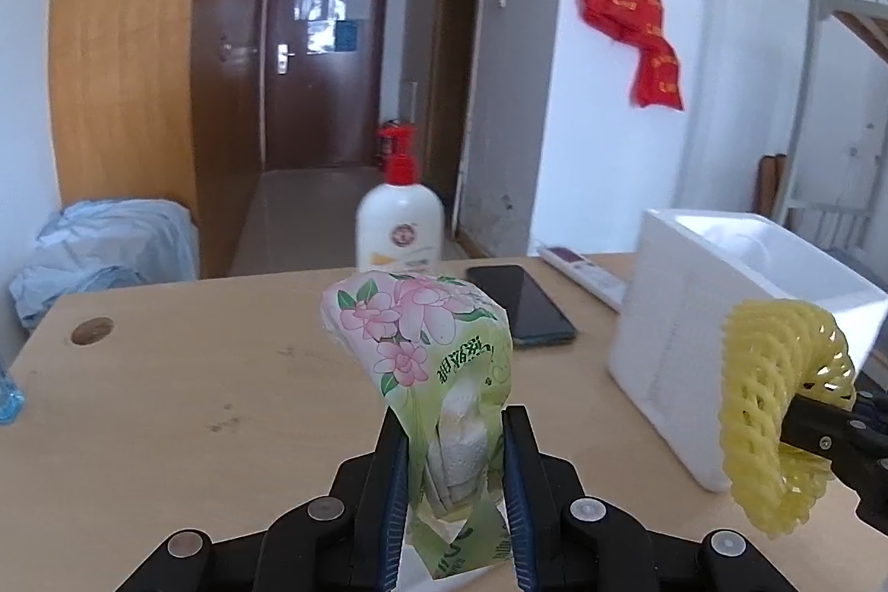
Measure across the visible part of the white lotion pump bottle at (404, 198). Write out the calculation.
True size ≈ 6.9 cm
Edge pixels: (363, 198), (439, 198)
Size in the image = 439 - 363 = 76 px
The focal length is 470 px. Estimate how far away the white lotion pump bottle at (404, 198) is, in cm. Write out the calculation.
Distance from the camera = focal length * true size / size in the image = 470 * 6.9 / 76 = 42.7 cm
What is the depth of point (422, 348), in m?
0.110
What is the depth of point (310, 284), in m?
0.541
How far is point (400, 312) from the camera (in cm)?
11.7
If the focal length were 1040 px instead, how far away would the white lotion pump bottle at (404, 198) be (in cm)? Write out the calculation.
Distance from the camera = focal length * true size / size in the image = 1040 * 6.9 / 76 = 94.4 cm
